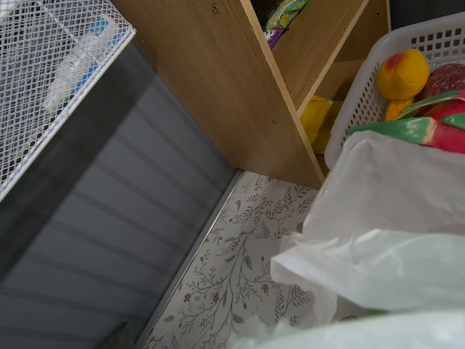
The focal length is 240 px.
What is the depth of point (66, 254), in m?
0.410
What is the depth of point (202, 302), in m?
0.476
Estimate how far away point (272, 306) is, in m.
0.397
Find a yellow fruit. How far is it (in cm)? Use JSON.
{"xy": [403, 72], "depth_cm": 34.6}
